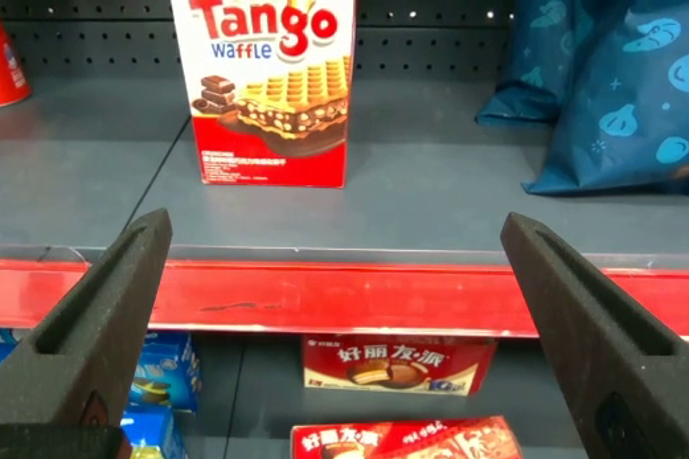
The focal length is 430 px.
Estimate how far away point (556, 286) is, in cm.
9.8
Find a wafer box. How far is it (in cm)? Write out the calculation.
Location: (471, 442)
Endpoints: (291, 442), (516, 442)
Span in the image = 516 − 291 = 225 px
True span ≈ 26.2 cm
Depth = focal length × true span / span in the image = 430 × 26.2 / 225 = 50.1 cm
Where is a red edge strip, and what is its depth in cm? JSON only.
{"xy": [265, 296], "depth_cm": 26.8}
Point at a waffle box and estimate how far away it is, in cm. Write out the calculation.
Location: (426, 364)
Endpoints: (303, 360), (488, 367)
Span in the image = √((488 − 303)² + (367 − 360)²) = 185 px
True span ≈ 26.6 cm
Depth = focal length × true span / span in the image = 430 × 26.6 / 185 = 61.8 cm
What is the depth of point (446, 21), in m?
0.479
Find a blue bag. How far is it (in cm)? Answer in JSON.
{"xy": [644, 132], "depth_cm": 26.5}
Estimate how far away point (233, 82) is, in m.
0.276
